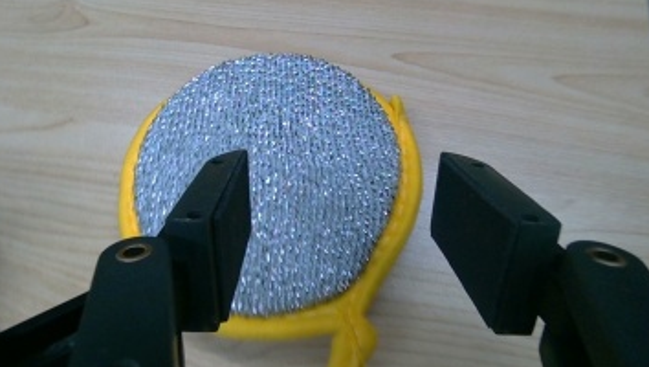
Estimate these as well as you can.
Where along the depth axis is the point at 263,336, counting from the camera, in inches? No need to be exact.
6in.

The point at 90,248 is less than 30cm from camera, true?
Yes.

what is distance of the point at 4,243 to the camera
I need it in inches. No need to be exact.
7in.

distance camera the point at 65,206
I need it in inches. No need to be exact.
7in.

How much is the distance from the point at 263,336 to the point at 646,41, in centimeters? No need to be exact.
22cm.

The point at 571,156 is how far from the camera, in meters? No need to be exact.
0.18m.

